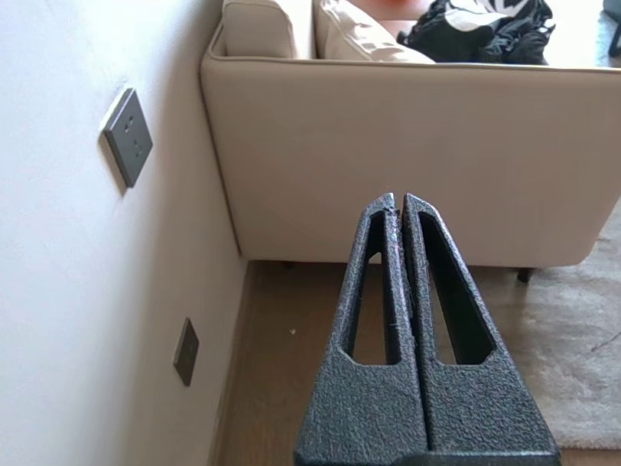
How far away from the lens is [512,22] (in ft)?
4.141

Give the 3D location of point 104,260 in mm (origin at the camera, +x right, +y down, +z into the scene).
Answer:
(-220, 30, 558)

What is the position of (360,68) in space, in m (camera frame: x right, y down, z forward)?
(0.083, -0.274, 0.834)

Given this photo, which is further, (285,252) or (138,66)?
(285,252)

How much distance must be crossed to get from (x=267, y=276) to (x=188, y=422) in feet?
1.859

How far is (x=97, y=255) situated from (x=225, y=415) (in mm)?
686

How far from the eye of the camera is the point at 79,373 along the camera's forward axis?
511mm

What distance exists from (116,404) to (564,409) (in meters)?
0.963

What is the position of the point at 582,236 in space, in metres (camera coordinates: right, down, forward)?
(0.618, 0.007, 1.095)

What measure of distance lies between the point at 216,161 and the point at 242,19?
27.1 centimetres

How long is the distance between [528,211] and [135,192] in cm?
79.6

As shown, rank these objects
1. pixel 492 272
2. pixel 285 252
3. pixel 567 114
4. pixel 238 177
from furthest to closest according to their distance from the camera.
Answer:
pixel 492 272 → pixel 285 252 → pixel 238 177 → pixel 567 114

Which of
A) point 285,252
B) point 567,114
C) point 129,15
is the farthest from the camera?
point 285,252

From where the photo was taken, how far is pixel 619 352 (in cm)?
117.8

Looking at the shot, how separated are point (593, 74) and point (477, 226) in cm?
39.3

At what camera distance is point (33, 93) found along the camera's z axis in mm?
430

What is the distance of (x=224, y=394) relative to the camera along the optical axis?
43.04 inches

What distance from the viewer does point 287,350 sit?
123.9 centimetres

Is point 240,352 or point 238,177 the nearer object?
point 238,177

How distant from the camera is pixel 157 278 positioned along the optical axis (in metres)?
0.712

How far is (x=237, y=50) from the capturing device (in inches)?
34.10

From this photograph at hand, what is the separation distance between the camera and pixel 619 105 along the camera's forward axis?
83.6cm

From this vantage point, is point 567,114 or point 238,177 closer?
point 567,114
